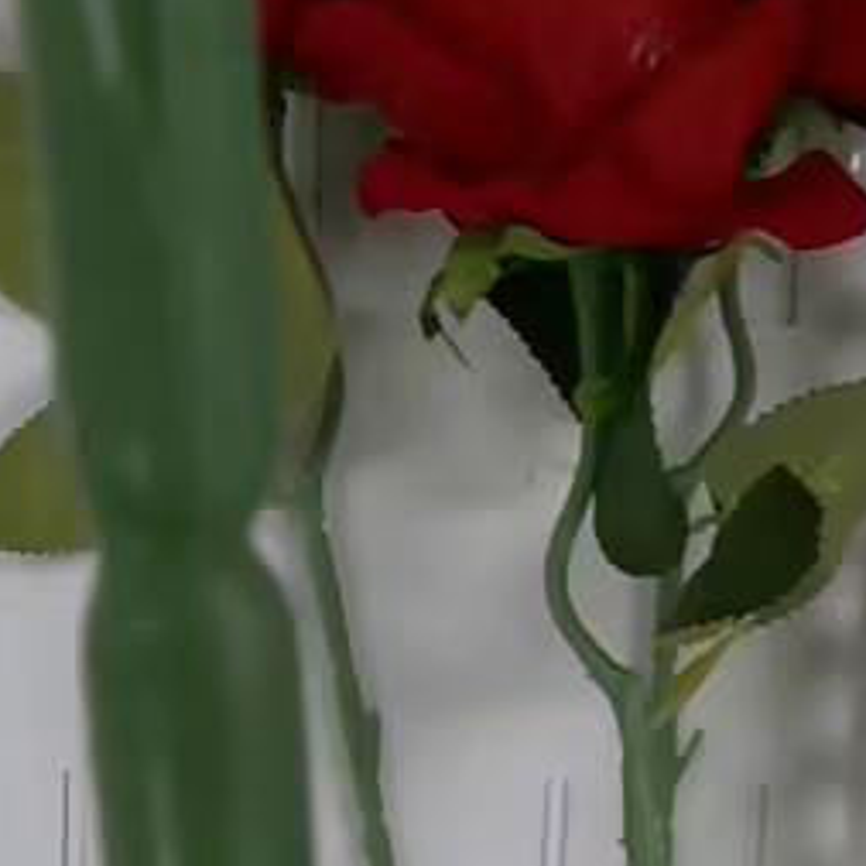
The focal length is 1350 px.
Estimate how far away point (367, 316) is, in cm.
29.4
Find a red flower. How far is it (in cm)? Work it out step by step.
Pixel: (587, 53)
Edge pixels: (396, 124), (799, 3)
Size in the image = sqrt((799 - 396)^2 + (124 - 3)^2) = 421 px
Physical size: about 6.7 cm
Distance from the camera = focal length * physical size / size in the image = 1350 * 6.7 / 421 = 21.5 cm
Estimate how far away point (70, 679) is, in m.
0.29
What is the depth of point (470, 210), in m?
0.22
